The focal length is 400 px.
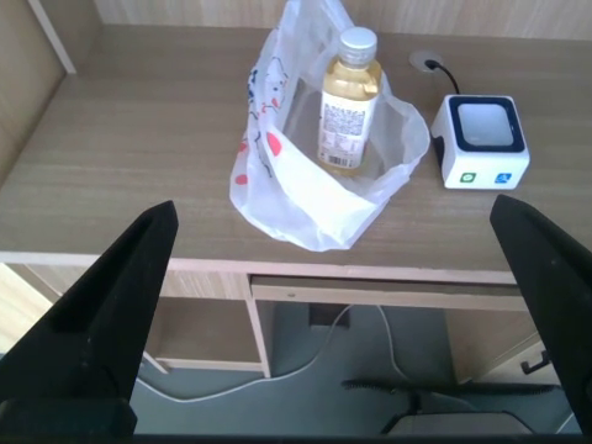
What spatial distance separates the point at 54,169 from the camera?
528mm

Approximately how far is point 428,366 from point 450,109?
30.19 inches

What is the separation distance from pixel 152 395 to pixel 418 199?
0.85m

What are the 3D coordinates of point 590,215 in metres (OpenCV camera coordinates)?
(0.357, -0.008, 0.510)

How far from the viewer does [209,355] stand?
97.4cm

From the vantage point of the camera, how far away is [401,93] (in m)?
0.63

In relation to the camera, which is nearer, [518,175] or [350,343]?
[518,175]

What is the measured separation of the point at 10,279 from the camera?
0.61 metres

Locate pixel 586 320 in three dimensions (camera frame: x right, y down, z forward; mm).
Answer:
(62, 21, 89)

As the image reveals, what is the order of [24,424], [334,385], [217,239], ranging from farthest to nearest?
[334,385] → [217,239] → [24,424]

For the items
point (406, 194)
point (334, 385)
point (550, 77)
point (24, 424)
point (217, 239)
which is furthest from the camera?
point (334, 385)

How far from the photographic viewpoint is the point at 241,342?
994 millimetres

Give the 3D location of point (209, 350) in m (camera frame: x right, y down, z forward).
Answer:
(-0.211, 0.309, 0.979)

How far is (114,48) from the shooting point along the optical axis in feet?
2.24

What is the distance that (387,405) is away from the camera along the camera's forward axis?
1.01 m

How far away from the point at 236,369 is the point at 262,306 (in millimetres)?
389

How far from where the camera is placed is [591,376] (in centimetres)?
8.6

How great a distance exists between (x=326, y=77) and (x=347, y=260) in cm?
19.9

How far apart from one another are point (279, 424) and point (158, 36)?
34.28 inches

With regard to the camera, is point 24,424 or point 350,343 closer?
point 24,424

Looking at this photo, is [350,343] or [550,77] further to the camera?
[350,343]

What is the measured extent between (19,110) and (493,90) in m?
0.69

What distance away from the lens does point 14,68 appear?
54.6 centimetres
